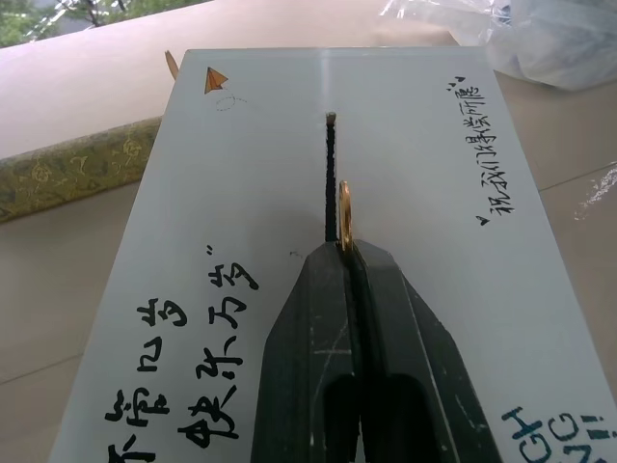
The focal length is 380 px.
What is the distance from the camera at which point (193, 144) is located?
0.445 ft

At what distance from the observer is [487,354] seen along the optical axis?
0.097 meters

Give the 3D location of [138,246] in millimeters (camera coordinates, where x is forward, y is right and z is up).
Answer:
(113, -51, -4)

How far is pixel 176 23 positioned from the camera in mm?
424

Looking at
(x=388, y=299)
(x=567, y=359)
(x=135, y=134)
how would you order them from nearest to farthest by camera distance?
(x=388, y=299) → (x=567, y=359) → (x=135, y=134)

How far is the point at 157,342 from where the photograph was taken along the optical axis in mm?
98

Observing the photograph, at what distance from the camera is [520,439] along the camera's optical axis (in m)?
0.087

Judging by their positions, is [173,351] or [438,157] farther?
[438,157]

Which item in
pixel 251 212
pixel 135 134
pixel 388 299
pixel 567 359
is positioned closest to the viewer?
pixel 388 299

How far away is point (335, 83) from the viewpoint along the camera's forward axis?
147mm

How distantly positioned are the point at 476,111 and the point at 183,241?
0.113 metres

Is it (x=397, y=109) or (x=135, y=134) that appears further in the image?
(x=135, y=134)

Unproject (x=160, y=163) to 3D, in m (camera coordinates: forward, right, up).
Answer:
(0.133, -0.052, 0.024)

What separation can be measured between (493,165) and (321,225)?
0.064m

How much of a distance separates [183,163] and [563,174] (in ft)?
0.978

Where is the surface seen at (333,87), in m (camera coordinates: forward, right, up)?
(0.146, 0.009, 0.055)

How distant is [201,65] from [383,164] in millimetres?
89

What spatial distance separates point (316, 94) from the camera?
0.145m

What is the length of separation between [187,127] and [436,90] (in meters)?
0.094

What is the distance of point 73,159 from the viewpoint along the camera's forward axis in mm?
263

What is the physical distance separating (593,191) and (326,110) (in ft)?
0.849

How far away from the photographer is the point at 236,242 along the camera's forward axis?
11.3 centimetres

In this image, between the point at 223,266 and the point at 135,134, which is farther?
the point at 135,134
